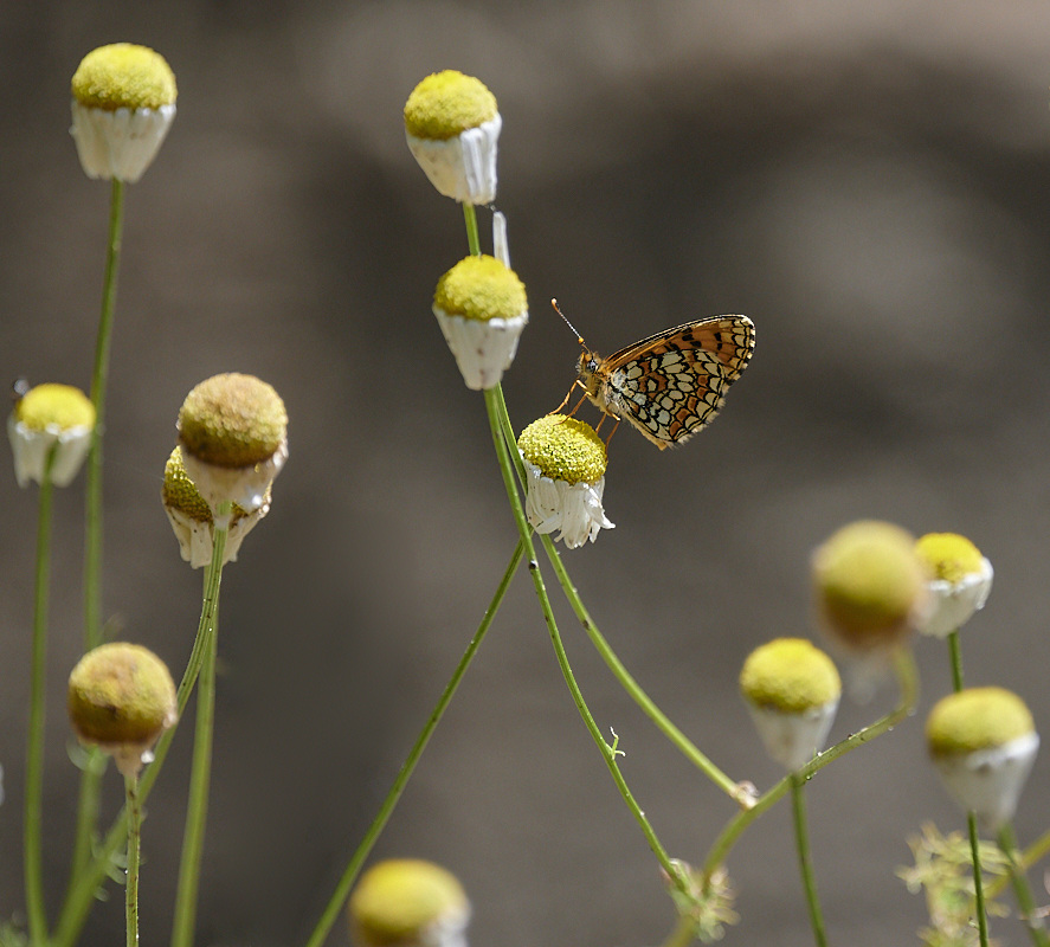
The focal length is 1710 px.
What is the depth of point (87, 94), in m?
0.150
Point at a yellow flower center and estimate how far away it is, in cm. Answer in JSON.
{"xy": [124, 78], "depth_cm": 15.0}
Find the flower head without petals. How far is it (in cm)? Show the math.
Pixel: (233, 439)
Edges: (231, 372), (236, 503)
Span in pixels = √((236 - 231)² + (503 - 372)²) = 131 px
True span ≈ 1.1 cm
Distance from the camera = focal length × true span / span in pixels = 1710 × 1.1 / 131 = 14.4 cm
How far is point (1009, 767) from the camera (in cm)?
11.9
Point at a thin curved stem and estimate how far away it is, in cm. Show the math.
Pixel: (96, 527)
Edges: (72, 882), (114, 184)
Span in pixels = √((114 - 72)² + (882 - 184)²) = 699 px
True span ≈ 6.4 cm
Distance from the camera = focal length × true span / span in pixels = 1710 × 6.4 / 699 = 15.7 cm
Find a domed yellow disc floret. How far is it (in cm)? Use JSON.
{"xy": [869, 582], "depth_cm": 11.2}
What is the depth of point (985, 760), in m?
0.118
